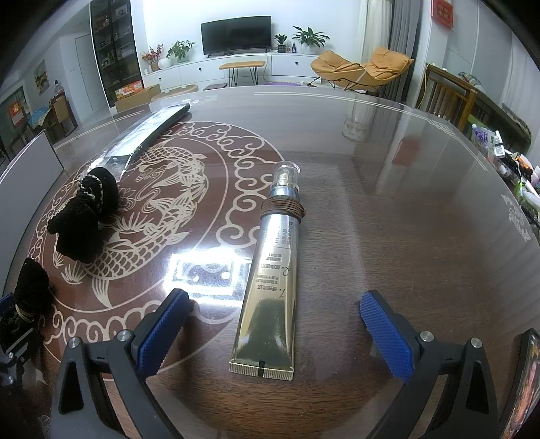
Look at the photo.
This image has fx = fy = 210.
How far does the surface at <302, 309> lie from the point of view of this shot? I'd say 4.3 in.
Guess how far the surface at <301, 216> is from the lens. 5.5 in from the camera.
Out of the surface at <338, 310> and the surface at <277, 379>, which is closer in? The surface at <277, 379> is the nearer one.
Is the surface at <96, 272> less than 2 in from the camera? No.
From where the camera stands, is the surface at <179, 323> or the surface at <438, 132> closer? Pretty sure it's the surface at <179, 323>.
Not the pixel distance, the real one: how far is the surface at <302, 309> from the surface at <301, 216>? Best guess: 2.4 in.
